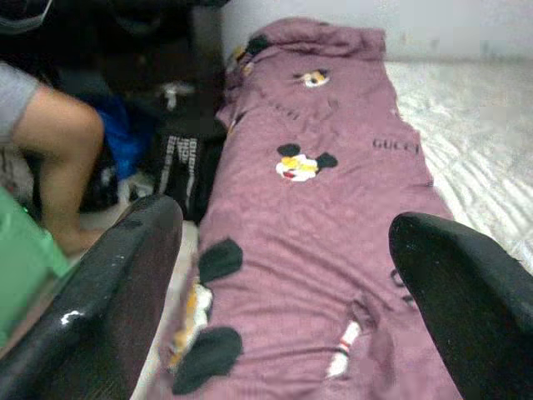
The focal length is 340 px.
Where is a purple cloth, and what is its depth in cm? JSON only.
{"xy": [317, 271], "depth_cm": 49.5}
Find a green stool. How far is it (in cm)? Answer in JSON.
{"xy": [32, 260], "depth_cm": 85.4}
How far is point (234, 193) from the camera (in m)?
0.656
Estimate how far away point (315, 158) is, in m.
0.737
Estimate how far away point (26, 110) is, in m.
0.701
